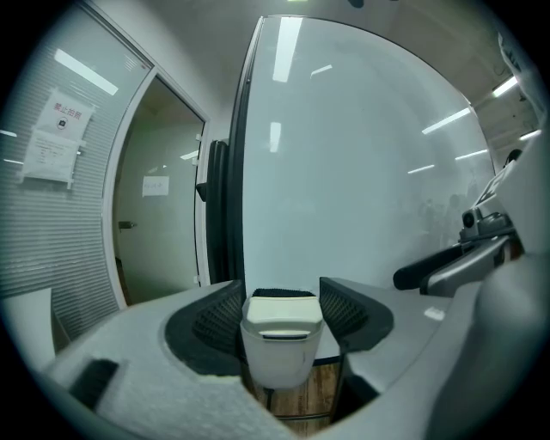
Question: Given the spot at 293,268 and the spot at 173,131, return the one farther from the camera.
Answer: the spot at 173,131

Question: Distance between the spot at 173,131 and the spot at 254,278 please
Answer: 152.9 cm

Question: Could you check if the spot at 187,192 is closer to the camera than 50 cm? Return a boolean.
Answer: false

Question: From where the camera stands, is the spot at 189,234 or the spot at 283,115 closer?
Answer: the spot at 283,115

Question: Depth of the spot at 235,270 from the viewer?
Answer: 13.7 cm

